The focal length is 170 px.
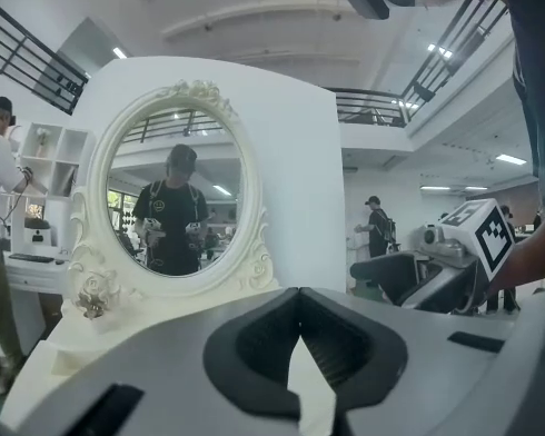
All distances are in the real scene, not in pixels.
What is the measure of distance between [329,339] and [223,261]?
21.56 inches

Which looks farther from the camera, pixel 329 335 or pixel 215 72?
pixel 215 72

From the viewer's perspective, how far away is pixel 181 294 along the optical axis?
0.47 m

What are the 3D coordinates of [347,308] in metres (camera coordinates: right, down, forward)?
(0.037, 0.046, 0.074)

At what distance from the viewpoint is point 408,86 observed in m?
2.25

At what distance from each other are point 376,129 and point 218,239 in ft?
11.54

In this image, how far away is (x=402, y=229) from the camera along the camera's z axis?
11.998 feet

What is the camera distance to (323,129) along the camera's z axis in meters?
1.03

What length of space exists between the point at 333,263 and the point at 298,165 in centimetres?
65.1

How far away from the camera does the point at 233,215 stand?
655mm

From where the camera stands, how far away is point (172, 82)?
1.486 ft

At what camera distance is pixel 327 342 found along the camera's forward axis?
7.8 cm

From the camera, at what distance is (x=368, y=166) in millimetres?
3626

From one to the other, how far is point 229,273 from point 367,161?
154.74 inches

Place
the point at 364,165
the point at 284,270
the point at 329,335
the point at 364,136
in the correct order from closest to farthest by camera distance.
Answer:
the point at 329,335 < the point at 284,270 < the point at 364,136 < the point at 364,165

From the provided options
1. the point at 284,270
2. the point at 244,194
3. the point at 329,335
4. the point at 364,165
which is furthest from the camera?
the point at 364,165

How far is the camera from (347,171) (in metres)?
3.72

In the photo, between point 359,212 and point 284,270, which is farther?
point 359,212

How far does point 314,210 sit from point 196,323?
973 millimetres

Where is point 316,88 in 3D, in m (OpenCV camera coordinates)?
(0.319, -1.011, 1.066)

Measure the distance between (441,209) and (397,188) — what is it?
177.8 cm

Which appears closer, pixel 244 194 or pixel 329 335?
pixel 329 335

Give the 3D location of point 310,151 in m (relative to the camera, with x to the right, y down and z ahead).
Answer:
(0.243, -0.430, 1.016)
